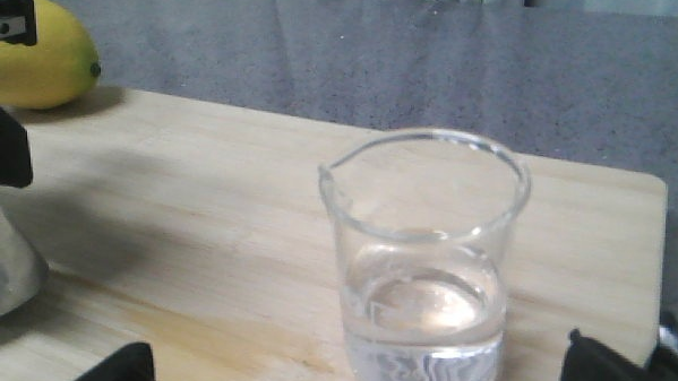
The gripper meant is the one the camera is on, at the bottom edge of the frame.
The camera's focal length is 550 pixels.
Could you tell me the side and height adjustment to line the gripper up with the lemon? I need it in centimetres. Move the gripper 17.0 cm left and 4.2 cm up.
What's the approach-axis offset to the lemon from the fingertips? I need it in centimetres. Roughly 21.2 cm.
